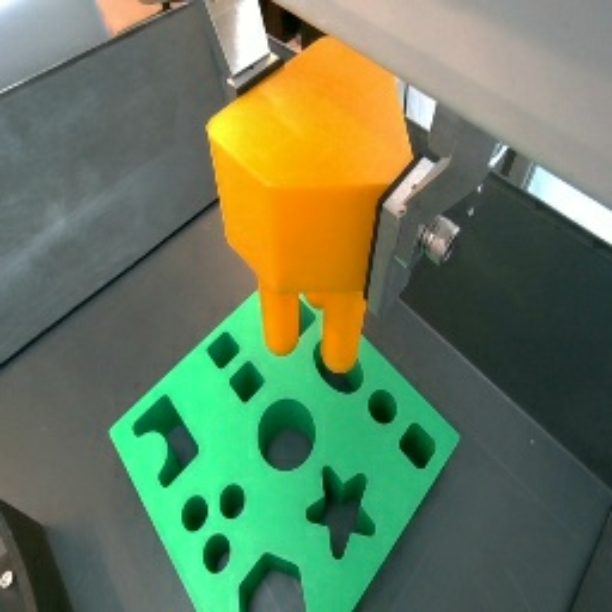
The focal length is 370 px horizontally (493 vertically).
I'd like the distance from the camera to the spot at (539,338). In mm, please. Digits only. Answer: 351
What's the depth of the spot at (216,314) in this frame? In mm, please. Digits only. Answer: 462
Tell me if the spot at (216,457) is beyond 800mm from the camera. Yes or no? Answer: No
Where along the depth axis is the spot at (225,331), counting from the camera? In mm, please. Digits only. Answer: 390
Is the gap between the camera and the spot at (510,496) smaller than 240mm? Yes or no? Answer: No
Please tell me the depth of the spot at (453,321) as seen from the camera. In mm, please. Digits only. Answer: 417
